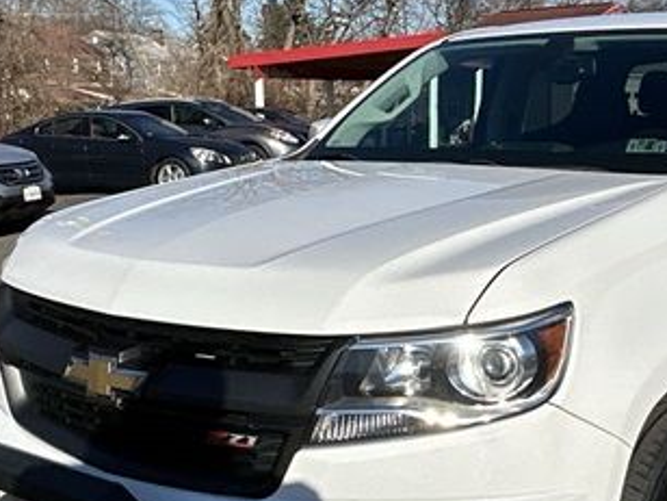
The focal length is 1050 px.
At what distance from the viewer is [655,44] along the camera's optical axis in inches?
138

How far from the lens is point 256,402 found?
216 centimetres

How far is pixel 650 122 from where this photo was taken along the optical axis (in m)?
3.20

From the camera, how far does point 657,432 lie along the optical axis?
2350 millimetres

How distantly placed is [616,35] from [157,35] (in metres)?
44.8

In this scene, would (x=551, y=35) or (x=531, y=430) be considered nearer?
(x=531, y=430)

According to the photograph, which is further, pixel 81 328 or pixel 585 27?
pixel 585 27

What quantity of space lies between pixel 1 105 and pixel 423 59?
23.4m

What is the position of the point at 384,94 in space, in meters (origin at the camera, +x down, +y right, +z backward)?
(-0.60, 0.20, -4.14)

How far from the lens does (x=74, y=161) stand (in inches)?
695

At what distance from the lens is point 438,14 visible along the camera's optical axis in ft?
154

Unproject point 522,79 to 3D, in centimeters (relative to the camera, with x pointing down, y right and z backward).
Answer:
(-60, 66, -368)

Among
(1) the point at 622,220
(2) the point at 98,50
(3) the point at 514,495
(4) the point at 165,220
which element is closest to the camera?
(3) the point at 514,495

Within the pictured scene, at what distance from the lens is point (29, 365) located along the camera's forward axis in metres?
2.71

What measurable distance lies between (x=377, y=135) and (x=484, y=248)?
170 centimetres

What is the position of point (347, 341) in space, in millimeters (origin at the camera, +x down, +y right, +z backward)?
(183, 29, -2116)

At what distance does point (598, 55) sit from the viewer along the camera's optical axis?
360 centimetres

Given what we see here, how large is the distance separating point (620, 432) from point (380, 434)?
1.72 feet

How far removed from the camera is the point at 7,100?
1033 inches

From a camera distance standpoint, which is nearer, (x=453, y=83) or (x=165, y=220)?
(x=165, y=220)

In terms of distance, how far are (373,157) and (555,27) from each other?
87cm

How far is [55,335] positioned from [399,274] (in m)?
0.96

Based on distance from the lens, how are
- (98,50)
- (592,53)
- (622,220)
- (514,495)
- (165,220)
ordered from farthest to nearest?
(98,50), (592,53), (165,220), (622,220), (514,495)
